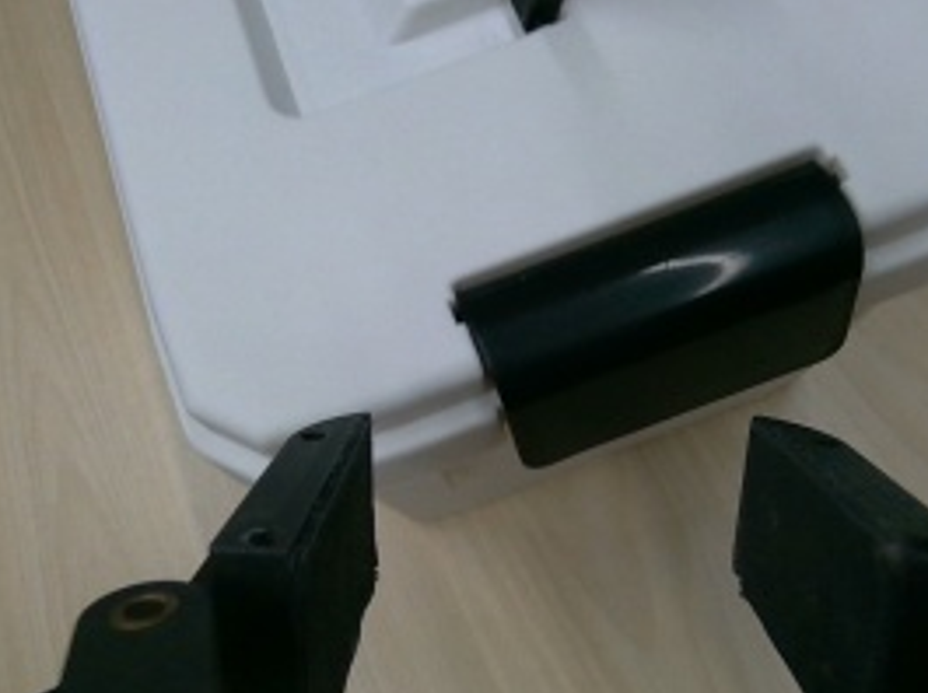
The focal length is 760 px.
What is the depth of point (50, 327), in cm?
30.5
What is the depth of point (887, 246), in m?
0.138
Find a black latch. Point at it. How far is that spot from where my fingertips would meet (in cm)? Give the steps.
Where the fingertips would meet: at (542, 457), depth ≈ 11.2 cm
Black latch: at (698, 306), depth ≈ 12.9 cm
Forward = object depth − fingertip depth = 12.9 − 11.2 = 1.7 cm
Right of the fingertips ≈ 2.8 cm
Down from the fingertips ≈ -2.5 cm
Distance = √(forward² + right² + down²) = √(1.7² + 2.8² + (-2.5)²) = 4.1 cm
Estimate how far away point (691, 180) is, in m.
0.133
